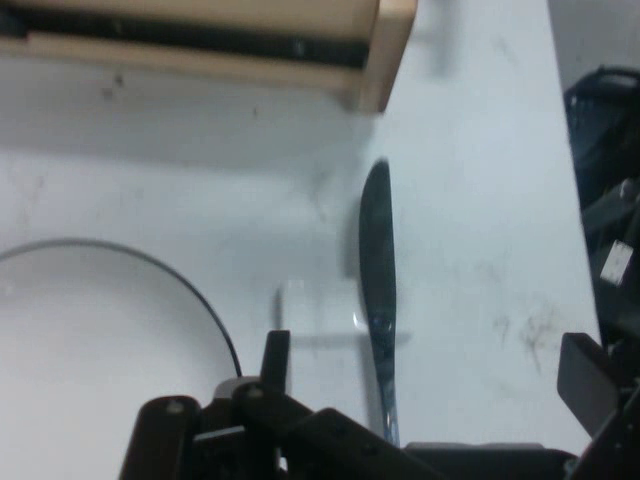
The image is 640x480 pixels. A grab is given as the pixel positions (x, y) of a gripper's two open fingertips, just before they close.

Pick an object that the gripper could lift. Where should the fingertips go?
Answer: [[339, 296], [413, 295]]

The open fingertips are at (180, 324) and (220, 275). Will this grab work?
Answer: Yes

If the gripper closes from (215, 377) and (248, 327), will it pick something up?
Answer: Yes

